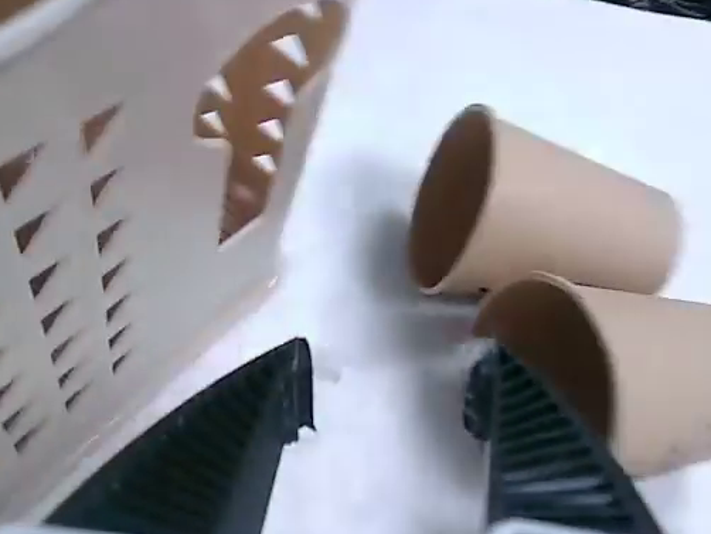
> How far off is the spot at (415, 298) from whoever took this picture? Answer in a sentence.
It's 25.9 cm away.
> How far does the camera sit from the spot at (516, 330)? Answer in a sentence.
It's about 22.2 cm away.
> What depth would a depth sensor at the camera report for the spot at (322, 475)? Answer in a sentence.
That's 21.3 cm.
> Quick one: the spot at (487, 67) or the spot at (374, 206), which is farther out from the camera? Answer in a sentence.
That would be the spot at (487, 67).
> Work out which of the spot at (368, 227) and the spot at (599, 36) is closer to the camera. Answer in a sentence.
I'd say the spot at (368, 227).
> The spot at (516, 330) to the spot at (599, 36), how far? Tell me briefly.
Just about 24.4 cm.
